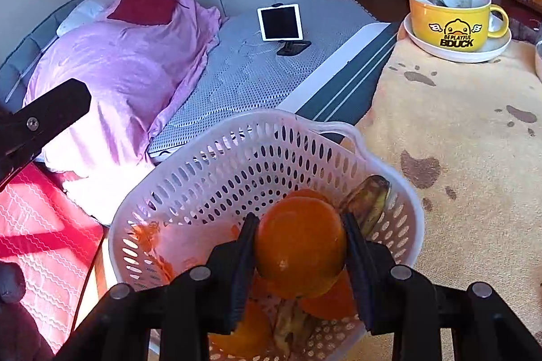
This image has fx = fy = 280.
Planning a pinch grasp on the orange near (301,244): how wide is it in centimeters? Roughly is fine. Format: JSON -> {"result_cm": 4}
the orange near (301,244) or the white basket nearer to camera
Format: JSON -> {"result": "orange"}
